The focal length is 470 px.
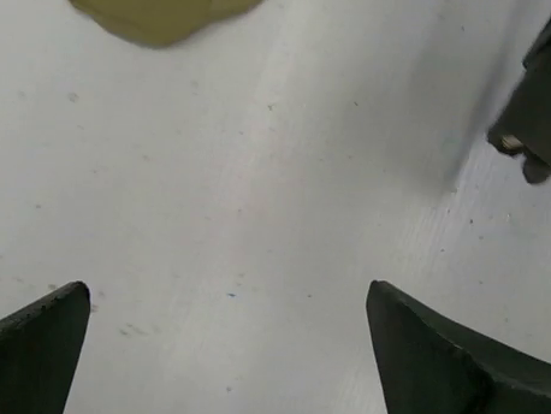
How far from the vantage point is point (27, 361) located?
10.1cm

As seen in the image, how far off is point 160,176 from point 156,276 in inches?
3.28

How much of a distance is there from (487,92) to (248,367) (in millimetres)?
300

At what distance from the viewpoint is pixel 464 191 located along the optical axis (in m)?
0.389

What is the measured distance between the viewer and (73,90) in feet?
1.286

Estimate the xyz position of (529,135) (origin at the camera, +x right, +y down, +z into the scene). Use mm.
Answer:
(140, -39, 263)

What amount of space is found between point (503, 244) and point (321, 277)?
0.493 feet

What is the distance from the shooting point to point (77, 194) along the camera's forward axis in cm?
38.9

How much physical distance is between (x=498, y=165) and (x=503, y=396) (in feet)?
1.166

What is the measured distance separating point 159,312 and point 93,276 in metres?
0.064

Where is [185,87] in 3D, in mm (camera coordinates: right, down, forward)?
(-76, -100, 392)

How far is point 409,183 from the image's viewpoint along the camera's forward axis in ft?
1.275

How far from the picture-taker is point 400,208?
38.8 cm

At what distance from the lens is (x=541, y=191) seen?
38.9 centimetres

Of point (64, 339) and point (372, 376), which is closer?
point (64, 339)

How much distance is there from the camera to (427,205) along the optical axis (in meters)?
0.388

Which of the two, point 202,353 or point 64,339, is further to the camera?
point 202,353

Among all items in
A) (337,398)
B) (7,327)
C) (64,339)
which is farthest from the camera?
(337,398)

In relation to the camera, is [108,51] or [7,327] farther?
[108,51]

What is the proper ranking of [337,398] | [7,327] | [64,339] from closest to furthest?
1. [7,327]
2. [64,339]
3. [337,398]

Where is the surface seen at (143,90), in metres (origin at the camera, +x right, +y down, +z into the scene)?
(-0.111, -0.098, 0.392)

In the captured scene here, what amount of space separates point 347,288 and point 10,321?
309 millimetres

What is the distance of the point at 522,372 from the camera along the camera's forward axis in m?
0.080
